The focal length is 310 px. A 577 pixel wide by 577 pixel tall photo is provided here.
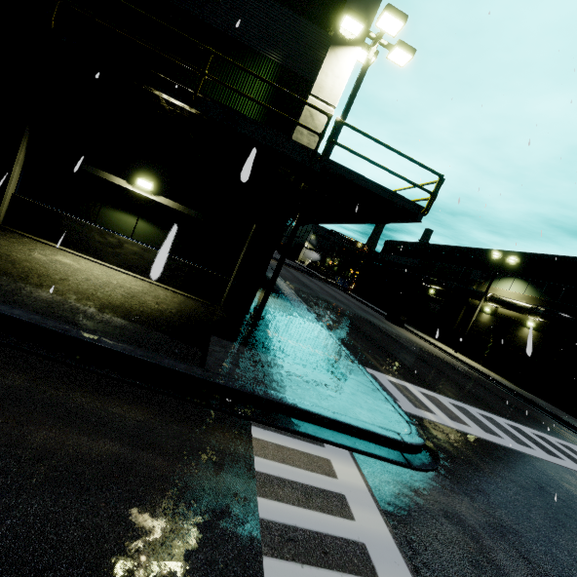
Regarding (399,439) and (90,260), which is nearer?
(399,439)

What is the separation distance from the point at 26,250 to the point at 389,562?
1027 centimetres

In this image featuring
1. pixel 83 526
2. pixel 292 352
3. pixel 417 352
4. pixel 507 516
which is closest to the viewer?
pixel 83 526

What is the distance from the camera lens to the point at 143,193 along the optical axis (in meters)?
9.69

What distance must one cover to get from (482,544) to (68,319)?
8.31 metres

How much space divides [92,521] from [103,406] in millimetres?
1639

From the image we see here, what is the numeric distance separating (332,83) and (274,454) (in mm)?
10505

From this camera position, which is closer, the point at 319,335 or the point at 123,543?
the point at 123,543

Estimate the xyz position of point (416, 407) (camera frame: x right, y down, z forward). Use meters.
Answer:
(3.98, 3.71, 9.95)

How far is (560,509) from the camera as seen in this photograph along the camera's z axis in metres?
7.39

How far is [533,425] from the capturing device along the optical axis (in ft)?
48.8

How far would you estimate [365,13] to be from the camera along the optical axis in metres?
9.59

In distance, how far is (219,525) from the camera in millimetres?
3321

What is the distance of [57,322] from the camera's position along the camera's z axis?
5.11 meters

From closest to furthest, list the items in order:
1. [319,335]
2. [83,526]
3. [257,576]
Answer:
[83,526] → [257,576] → [319,335]

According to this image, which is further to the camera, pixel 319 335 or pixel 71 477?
pixel 319 335

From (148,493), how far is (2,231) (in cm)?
953

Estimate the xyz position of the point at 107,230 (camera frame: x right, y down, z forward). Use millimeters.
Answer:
(-5800, -1863, 9777)

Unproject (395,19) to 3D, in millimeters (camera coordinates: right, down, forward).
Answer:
(2957, -7465, 8542)

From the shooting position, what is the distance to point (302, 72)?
980cm

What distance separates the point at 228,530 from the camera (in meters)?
3.31

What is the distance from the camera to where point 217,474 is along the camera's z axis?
13.0 ft

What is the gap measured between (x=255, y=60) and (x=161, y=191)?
198 inches
